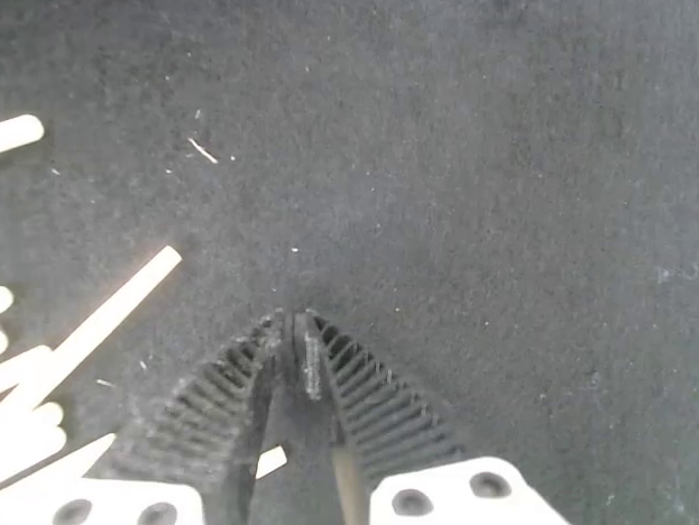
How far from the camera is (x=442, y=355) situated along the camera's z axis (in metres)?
0.14

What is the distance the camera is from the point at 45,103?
11.6 centimetres

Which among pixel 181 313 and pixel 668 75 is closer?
pixel 181 313

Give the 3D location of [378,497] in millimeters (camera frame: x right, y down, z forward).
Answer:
(4, 36, 78)

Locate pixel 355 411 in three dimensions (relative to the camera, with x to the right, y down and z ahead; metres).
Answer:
(0.001, 0.028, 0.098)

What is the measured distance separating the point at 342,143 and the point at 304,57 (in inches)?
0.91

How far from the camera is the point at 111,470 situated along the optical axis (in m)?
0.08

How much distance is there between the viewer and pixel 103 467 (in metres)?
0.08

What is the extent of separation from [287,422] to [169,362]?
0.110 ft

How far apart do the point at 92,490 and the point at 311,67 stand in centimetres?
10.2

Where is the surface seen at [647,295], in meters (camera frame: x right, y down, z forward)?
(0.089, 0.010, 0.154)

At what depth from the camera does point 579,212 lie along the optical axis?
0.483 feet

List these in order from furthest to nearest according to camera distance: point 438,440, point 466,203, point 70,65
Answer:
1. point 466,203
2. point 70,65
3. point 438,440

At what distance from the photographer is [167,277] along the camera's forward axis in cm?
12.4

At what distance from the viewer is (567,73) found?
14.3cm

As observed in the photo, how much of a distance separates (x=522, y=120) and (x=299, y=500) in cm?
12.0

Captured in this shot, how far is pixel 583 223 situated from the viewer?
0.485 feet

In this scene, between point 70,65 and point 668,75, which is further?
point 668,75

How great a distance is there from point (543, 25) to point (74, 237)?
134mm

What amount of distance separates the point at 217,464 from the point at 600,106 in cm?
13.6

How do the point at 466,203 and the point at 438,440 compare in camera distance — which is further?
the point at 466,203

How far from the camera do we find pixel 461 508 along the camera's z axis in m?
0.08

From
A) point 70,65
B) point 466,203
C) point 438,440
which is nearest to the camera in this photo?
point 438,440
